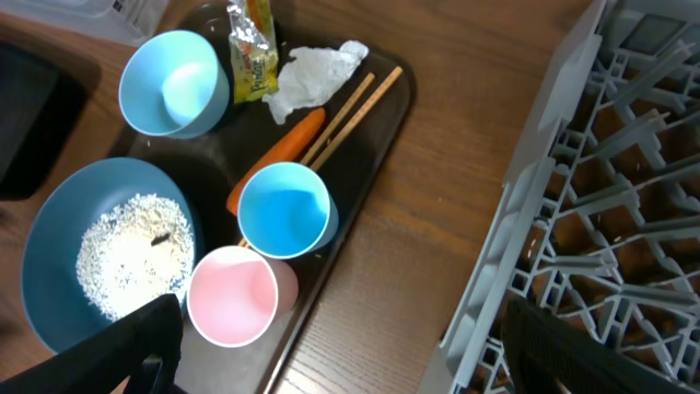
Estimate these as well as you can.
Were the photo printed and hung upside down on a wall, which of the carrot or the cup would be seen nearer the floor? Format: JSON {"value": "the carrot"}
If you stood where the camera is, facing the same way, which way, left or right, would you turn your head to look straight at the small light blue dish @ (173, 85)? Format: JSON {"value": "left"}
